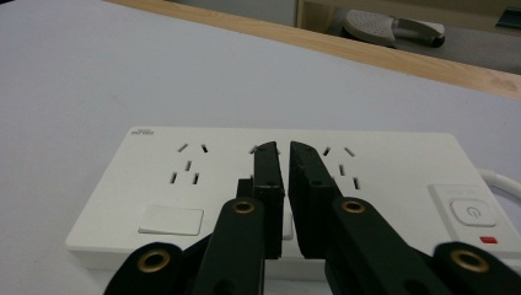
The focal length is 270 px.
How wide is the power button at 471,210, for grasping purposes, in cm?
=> approximately 1.8 cm
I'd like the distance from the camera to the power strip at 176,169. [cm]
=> approximately 15.3 cm
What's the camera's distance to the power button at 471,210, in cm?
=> approximately 12.8 cm
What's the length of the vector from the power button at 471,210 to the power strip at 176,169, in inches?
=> approximately 6.0 in
